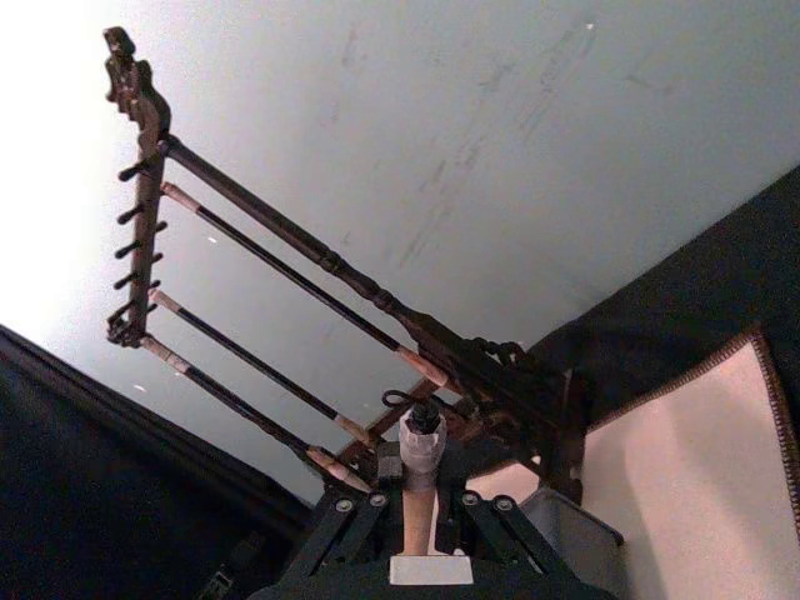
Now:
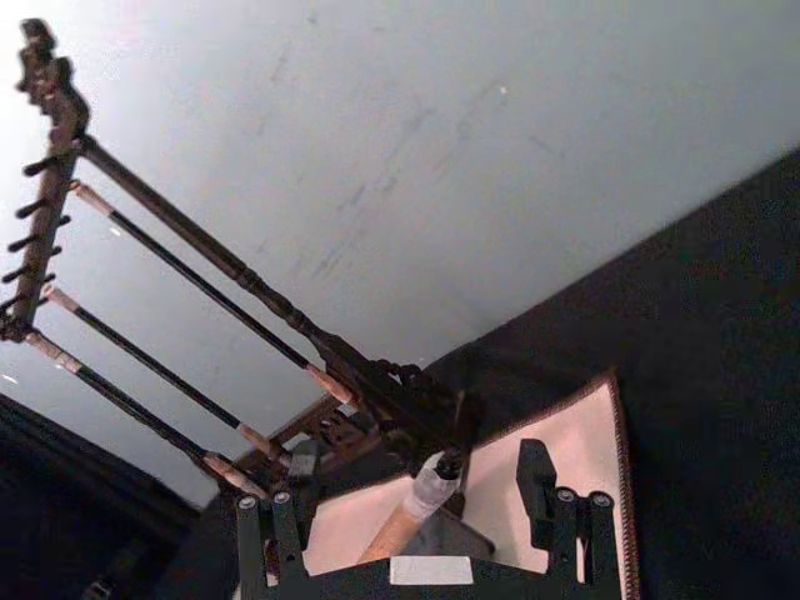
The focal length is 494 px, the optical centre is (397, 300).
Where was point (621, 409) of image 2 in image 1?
[774, 368]
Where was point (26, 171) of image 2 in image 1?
[121, 177]
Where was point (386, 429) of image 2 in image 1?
[487, 411]
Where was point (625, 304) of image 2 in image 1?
[762, 254]
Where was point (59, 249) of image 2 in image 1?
[160, 255]
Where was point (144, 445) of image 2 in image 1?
[255, 444]
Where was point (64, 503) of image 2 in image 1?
[191, 499]
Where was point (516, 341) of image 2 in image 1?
[627, 312]
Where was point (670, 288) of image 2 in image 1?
out of view
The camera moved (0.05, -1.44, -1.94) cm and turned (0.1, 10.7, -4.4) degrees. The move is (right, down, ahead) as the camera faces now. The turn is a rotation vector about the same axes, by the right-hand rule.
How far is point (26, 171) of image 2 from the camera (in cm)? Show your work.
In image 1: (121, 177)
Lens distortion: small
With the camera's turn undone = (121, 177) rotated by (-0.1, -10.7, 4.4) degrees = (-3, 134)
Shift in y = 134 − 171 = -37 px
Pixels from centre = 134 − 300 = -166 px
Depth = (focal length × move down − pixels from centre × move ahead) / shift = (494 × (-1.44) − (-166) × (-1.94)) / (-37) = (-711.36 − 322.04) / (-37) = -1033.4 / (-37) = 27.9 cm
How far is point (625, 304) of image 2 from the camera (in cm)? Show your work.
In image 1: (762, 254)
Lens distortion: small
With the camera's turn undone = (762, 254) rotated by (-0.1, -10.7, 4.4) degrees = (637, 282)
Shift in y = 282 − 304 = -22 px
Pixels from centre = 282 − 300 = -18 px
Depth = (focal length × move down − pixels from centre × move ahead) / shift = (494 × (-1.44) − (-18) × (-1.94)) / (-22) = (-711.36 − 34.92) / (-22) = -746.28 / (-22) = 33.9 cm
